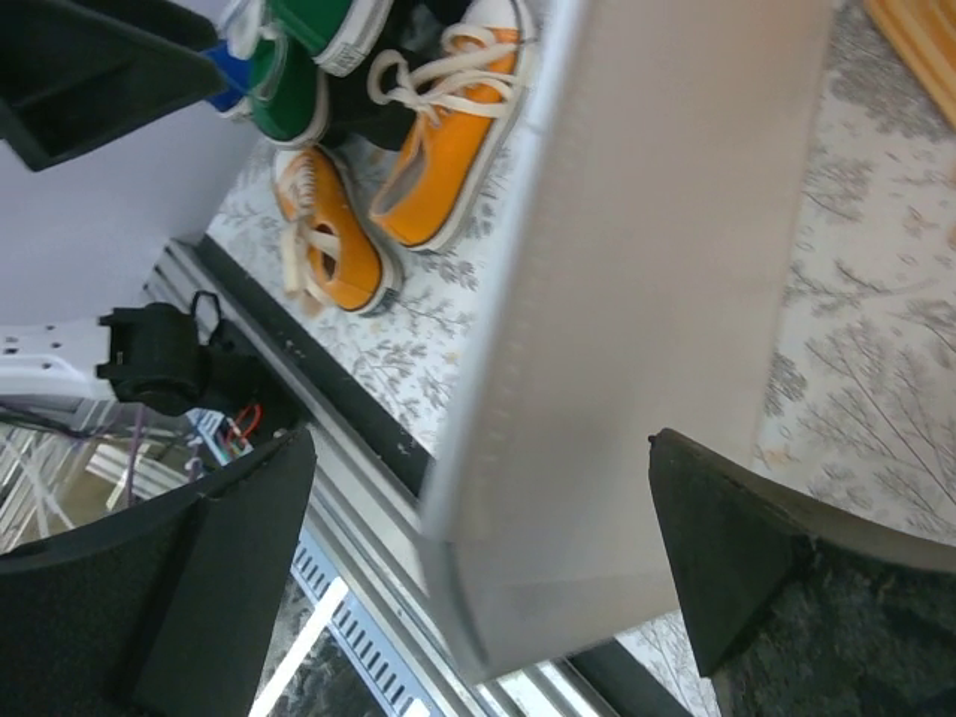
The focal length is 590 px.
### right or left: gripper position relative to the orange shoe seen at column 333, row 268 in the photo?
Right.

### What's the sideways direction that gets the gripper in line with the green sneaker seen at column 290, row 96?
Left.

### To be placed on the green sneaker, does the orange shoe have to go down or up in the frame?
Up.

